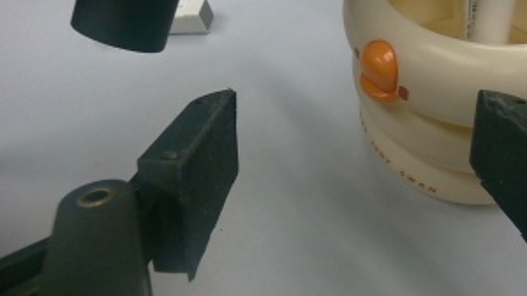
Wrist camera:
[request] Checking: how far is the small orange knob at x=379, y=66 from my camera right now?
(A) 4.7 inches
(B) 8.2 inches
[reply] (A)
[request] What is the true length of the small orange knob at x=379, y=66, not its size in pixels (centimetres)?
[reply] 2.0 centimetres.
